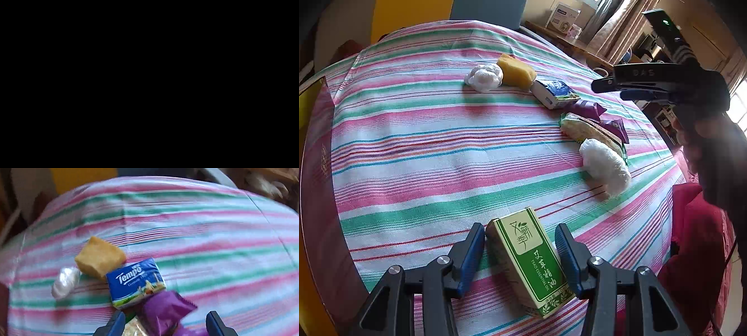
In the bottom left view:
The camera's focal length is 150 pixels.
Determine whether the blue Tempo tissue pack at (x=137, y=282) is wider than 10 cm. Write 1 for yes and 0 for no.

0

